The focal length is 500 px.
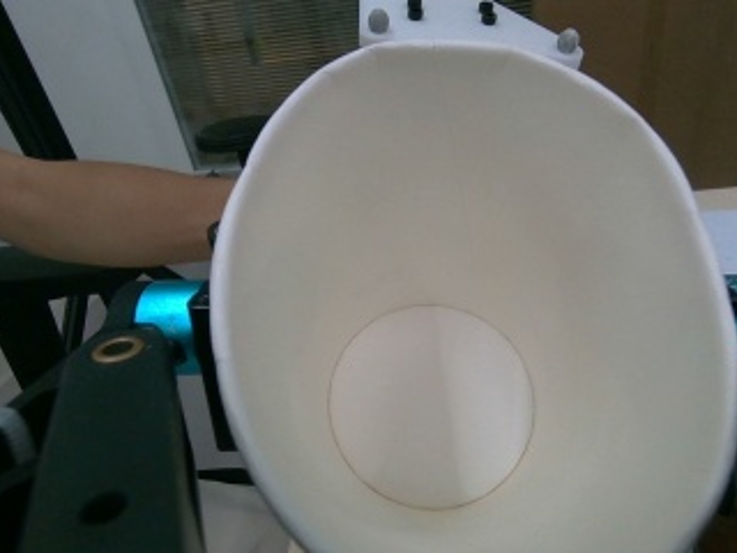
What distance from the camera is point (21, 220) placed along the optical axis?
38.3 cm

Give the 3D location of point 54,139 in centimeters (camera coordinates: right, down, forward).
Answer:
(-66.7, -29.2, 110.7)

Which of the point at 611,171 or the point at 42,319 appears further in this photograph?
the point at 42,319

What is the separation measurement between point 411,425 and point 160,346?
0.07 metres

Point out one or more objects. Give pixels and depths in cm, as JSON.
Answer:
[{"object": "cup", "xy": [466, 321], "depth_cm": 14.3}]

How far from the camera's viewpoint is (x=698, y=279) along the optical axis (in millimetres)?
76

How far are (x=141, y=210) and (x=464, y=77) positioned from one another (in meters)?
0.35

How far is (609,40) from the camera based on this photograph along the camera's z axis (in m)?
1.64

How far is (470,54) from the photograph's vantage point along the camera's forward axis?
88 mm

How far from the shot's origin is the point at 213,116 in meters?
2.16

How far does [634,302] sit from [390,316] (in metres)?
0.07

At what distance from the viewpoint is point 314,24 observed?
77.88 inches

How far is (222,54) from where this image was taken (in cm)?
201.9

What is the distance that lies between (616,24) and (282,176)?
1.93 m

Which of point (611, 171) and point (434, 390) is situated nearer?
point (611, 171)

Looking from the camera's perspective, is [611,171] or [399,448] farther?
[399,448]

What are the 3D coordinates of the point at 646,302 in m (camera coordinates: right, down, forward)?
(0.050, 0.005, 0.086)

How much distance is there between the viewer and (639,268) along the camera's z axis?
0.09 meters
